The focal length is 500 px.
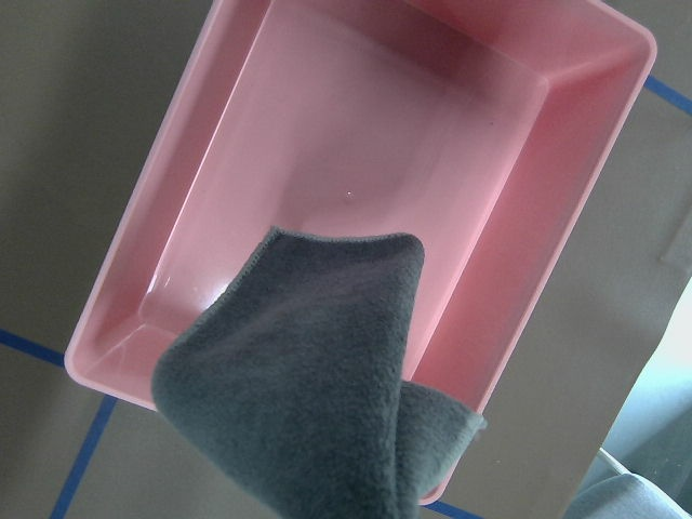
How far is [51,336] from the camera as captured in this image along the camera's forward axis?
1.232 feet

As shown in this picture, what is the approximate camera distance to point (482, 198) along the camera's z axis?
0.401 m

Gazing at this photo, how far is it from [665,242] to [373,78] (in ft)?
0.933

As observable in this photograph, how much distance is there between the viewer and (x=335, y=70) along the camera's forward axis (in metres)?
0.374

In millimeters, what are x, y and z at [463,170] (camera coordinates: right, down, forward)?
(92, -69, 396)

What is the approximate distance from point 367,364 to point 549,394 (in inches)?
11.60

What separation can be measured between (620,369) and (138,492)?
0.417m

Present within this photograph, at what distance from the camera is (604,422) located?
0.442 meters

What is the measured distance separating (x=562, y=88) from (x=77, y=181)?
368mm

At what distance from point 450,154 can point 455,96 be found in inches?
1.72

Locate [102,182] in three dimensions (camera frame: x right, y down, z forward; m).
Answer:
(-0.179, -0.055, 0.366)

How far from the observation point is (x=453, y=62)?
383 millimetres

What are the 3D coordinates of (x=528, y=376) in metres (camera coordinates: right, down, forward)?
(0.155, 0.102, 0.427)

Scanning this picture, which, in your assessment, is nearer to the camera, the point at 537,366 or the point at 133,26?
the point at 133,26

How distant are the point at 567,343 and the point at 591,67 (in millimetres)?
221

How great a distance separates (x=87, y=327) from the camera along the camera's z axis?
0.279m

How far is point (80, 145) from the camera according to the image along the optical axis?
1.185ft

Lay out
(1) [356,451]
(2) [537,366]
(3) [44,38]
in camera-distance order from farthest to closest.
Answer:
1. (2) [537,366]
2. (3) [44,38]
3. (1) [356,451]

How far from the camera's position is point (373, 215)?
39.2 centimetres

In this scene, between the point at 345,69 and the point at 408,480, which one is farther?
the point at 345,69

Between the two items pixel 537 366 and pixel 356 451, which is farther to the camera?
pixel 537 366

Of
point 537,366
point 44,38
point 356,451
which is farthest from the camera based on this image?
point 537,366

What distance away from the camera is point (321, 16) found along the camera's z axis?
0.367m
